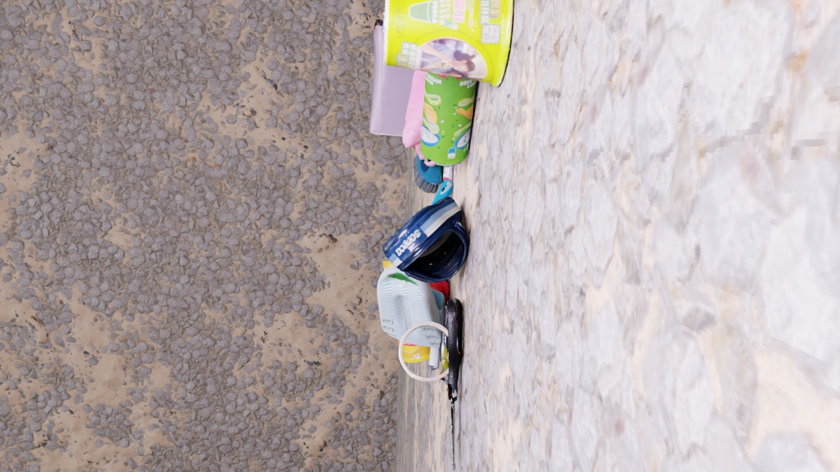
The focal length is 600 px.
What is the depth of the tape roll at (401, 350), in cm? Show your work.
Opposite edges: (423, 321), (423, 381)
Actual size parallel to the image plane ≈ 8.8 cm
Size in the image = 381 - 321 = 60 px
Depth = focal length × actual size / size in the image = 600 × 8.8 / 60 = 88.0 cm
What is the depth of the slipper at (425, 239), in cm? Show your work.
Opposite edges: (394, 266), (460, 206)
Actual size parallel to the image plane ≈ 12.0 cm
Size in the image = √((460 - 394)² + (266 - 206)²) = 89 px
Depth = focal length × actual size / size in the image = 600 × 12.0 / 89 = 80.9 cm
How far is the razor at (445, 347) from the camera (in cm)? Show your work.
Opposite edges: (447, 299), (447, 385)
Actual size parallel to the image plane ≈ 13.2 cm
Size in the image = 385 - 299 = 86 px
Depth = focal length × actual size / size in the image = 600 × 13.2 / 86 = 92.1 cm
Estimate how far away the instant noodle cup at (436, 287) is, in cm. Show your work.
Opposite edges: (385, 261), (443, 309)
Actual size parallel to the image plane ≈ 13.3 cm
Size in the image = √((443 - 385)² + (309 - 261)²) = 75 px
Depth = focal length × actual size / size in the image = 600 × 13.3 / 75 = 106.4 cm
